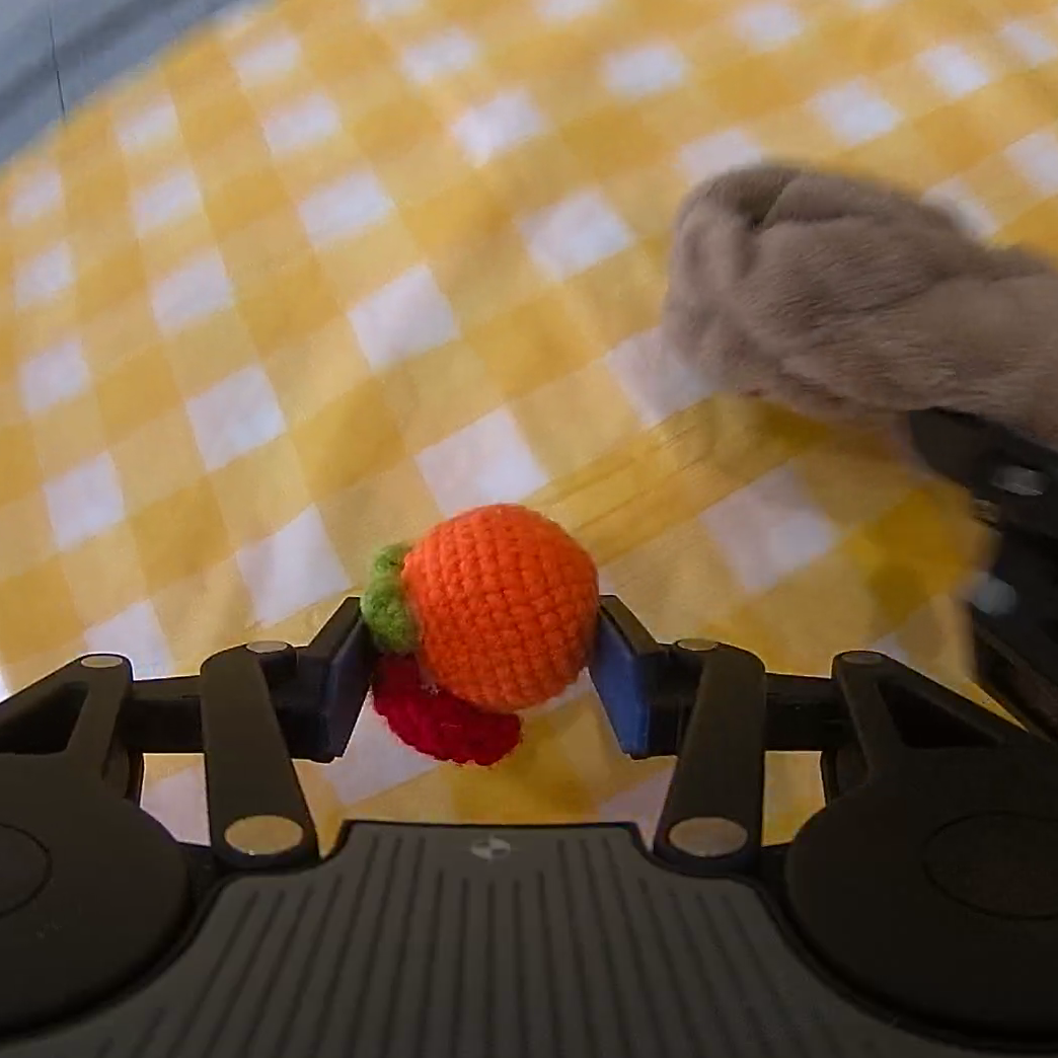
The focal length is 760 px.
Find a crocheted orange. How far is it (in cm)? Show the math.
Position in the image: (500, 616)
Endpoints: (485, 505), (526, 708)
Apparent span = sqrt((526 - 485)^2 + (708 - 505)^2) = 207 px
Real span ≈ 3.5 cm
Depth = focal length * real span / apparent span = 760 * 3.5 / 207 = 12.9 cm
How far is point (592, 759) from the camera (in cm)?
17.0
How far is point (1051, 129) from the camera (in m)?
0.206
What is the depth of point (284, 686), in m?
0.099
